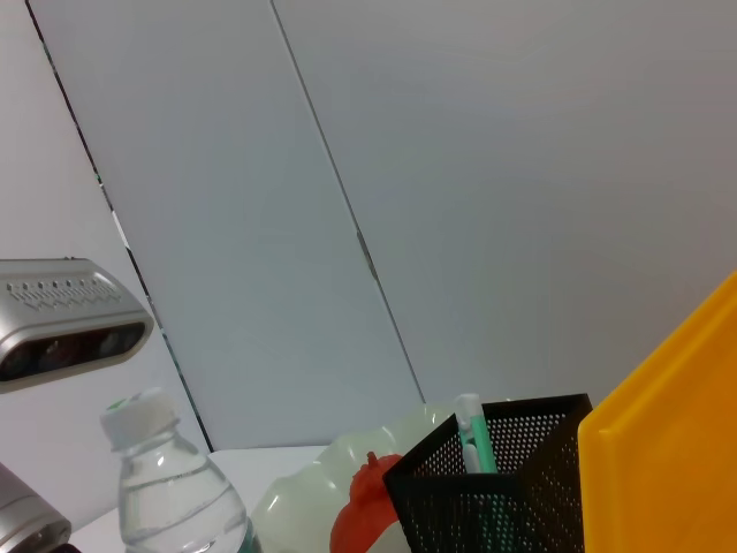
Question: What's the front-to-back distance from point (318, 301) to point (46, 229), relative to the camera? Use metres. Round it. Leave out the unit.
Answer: 0.15

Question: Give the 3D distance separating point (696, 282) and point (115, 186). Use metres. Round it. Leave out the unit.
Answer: 0.72

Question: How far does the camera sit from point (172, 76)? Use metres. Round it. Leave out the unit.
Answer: 0.77

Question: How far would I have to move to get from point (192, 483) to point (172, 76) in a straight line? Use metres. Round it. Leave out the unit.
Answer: 0.55

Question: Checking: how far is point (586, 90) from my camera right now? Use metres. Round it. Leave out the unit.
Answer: 0.48

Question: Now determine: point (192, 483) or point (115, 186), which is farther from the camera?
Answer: point (115, 186)

